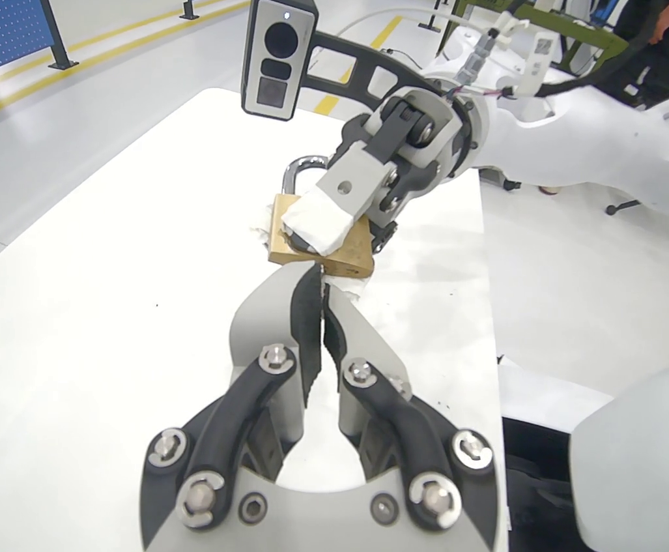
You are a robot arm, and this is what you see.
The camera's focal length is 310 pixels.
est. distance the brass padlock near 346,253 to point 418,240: 0.362 m.
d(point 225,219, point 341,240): 0.346 m.
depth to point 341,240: 0.123 m.
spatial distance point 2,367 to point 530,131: 0.510 m.
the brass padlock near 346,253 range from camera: 0.132 m.
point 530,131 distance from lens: 0.258 m.
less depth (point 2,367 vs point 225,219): Point 2,367.
